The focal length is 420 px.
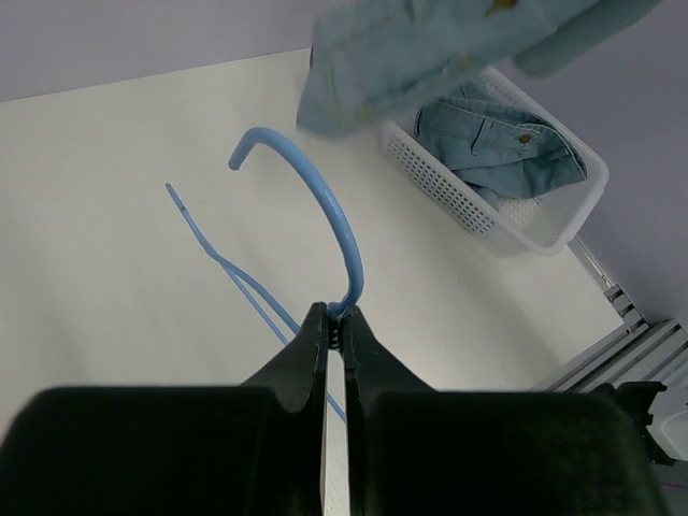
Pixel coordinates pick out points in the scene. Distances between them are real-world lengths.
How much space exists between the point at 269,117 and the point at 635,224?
65.3cm

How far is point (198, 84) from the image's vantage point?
0.69 m

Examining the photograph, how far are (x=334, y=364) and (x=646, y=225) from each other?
80.3 cm

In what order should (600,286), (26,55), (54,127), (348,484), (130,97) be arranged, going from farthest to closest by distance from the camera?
(600,286) → (130,97) → (54,127) → (26,55) → (348,484)

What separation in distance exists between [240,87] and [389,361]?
714 mm

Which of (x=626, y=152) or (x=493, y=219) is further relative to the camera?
(x=626, y=152)

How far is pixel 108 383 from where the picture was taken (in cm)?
47.5

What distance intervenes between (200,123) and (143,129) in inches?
3.30

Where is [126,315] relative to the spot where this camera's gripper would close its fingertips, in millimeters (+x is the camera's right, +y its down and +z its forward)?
(-267, 46, 362)

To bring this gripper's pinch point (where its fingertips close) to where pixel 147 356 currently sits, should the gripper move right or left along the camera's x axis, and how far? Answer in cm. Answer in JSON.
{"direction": "left", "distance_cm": 23.4}

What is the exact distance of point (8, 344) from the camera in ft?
1.53

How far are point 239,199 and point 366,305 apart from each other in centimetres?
24.2

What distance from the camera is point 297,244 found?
60.8 cm

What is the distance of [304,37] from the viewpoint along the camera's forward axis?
0.76 meters

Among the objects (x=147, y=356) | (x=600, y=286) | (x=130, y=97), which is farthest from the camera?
(x=600, y=286)

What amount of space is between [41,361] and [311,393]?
1.734 feet

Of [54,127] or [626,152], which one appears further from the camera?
[626,152]

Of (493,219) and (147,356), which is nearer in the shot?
(147,356)

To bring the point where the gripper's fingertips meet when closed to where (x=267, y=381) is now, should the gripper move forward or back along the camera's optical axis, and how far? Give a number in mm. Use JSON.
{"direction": "back", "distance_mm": 68}

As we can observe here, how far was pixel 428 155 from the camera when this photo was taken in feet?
1.97

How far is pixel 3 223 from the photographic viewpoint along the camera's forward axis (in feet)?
1.71

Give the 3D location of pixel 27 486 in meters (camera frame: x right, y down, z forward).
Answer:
(-0.023, 0.016, 0.030)

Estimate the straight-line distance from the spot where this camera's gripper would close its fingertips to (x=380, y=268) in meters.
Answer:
0.48

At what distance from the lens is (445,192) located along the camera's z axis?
64.5 cm

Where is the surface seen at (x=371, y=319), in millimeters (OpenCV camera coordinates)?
(36, 81, 586)

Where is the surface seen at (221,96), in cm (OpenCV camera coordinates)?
(-20.4, -27.4, 68.8)

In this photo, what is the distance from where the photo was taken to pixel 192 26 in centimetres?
63.1
